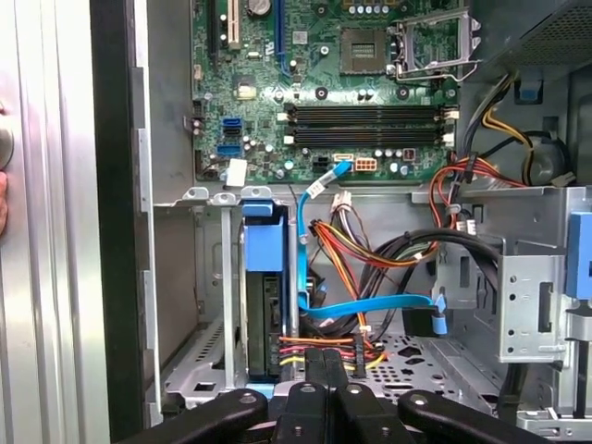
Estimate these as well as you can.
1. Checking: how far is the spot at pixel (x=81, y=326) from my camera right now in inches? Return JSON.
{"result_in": 14.9}
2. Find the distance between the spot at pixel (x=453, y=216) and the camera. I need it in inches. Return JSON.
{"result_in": 12.6}
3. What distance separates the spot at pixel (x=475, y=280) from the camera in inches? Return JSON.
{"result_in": 12.0}
